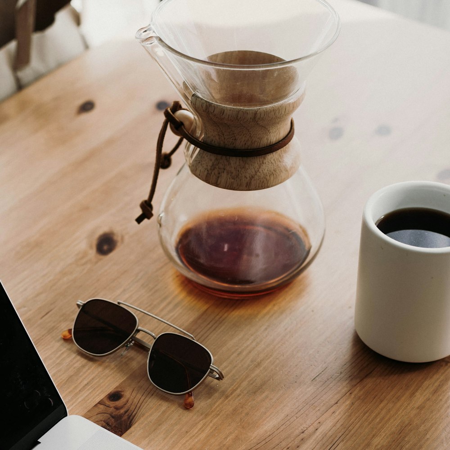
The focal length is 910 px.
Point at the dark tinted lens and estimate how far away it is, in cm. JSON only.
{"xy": [177, 363], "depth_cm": 73.6}
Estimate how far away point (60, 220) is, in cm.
87.8
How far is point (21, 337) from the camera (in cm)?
67.0
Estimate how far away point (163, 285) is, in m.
0.808
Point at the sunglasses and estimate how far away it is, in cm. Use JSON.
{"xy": [163, 353], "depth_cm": 74.4}
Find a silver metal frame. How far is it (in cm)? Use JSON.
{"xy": [148, 346], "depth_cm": 75.7}
